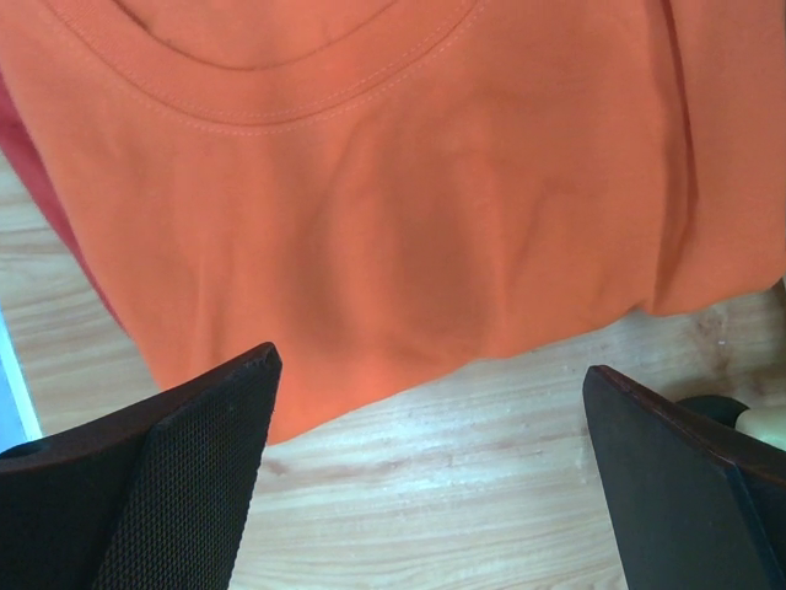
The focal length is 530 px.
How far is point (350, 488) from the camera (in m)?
0.26
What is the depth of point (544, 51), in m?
0.18
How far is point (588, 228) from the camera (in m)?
0.19
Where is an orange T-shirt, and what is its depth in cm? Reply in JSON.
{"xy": [392, 184], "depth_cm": 19.8}
